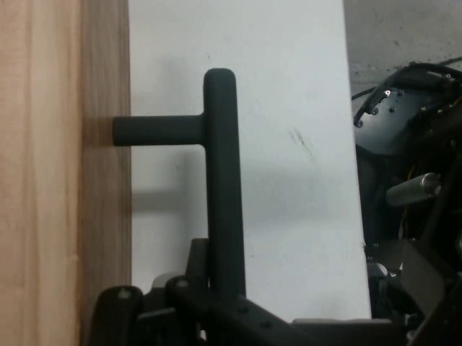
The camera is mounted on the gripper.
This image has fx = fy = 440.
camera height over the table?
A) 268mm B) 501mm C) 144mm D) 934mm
A
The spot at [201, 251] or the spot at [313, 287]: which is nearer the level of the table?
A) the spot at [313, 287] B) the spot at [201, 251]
A
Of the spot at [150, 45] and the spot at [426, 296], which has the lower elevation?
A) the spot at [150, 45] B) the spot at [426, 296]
A
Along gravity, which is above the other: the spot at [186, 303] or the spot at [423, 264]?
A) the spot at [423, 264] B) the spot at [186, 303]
B
